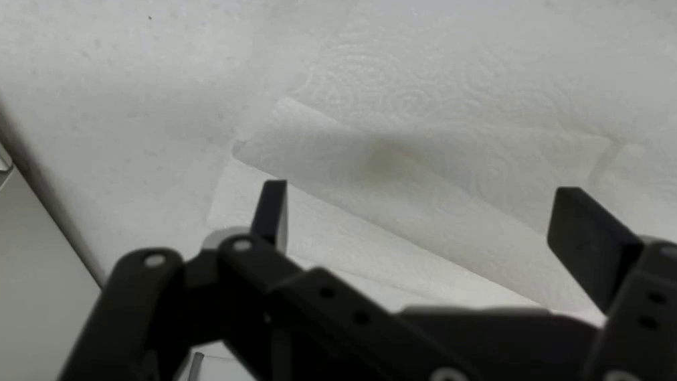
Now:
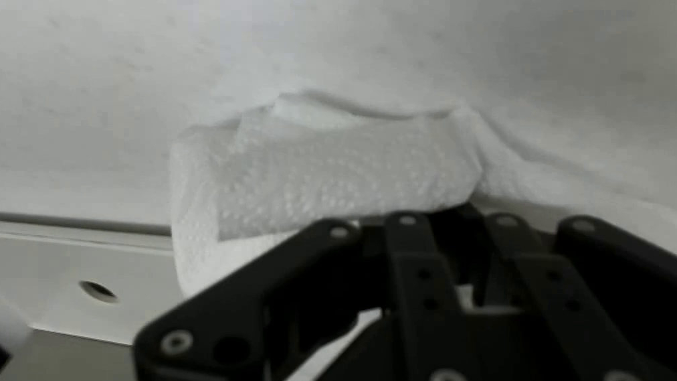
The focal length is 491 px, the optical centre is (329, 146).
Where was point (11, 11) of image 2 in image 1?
out of view
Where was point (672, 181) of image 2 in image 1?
out of view
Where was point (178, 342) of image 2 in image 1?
on the gripper
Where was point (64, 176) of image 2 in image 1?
out of view
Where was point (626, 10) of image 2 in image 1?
out of view
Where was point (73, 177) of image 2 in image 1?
out of view
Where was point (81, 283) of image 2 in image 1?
out of view
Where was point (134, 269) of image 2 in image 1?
out of view
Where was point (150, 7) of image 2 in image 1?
out of view
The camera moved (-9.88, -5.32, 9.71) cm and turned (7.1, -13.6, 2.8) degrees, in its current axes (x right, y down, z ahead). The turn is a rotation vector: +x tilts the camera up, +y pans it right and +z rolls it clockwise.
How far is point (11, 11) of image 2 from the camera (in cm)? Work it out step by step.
Match in image 1: out of view, so can't triangulate
Depth by eye ≈ 18.0 cm
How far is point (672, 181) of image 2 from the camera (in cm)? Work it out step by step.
Match in image 1: out of view, so can't triangulate
Depth by eye ≈ 14.9 cm
